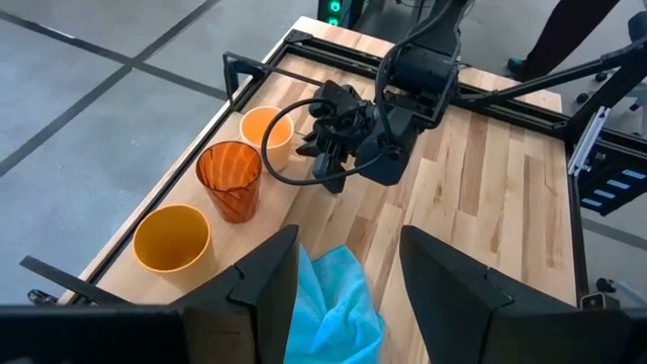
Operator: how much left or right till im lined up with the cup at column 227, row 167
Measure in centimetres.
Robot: 15.9 cm to the left
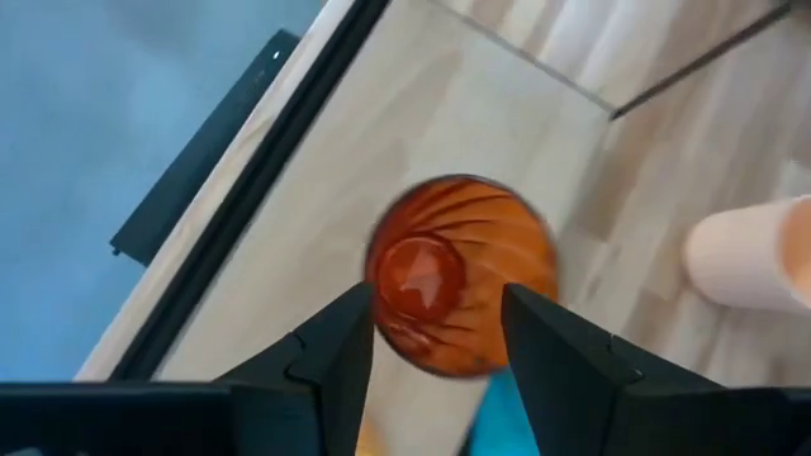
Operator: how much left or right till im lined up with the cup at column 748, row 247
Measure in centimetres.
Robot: 24.2 cm to the right
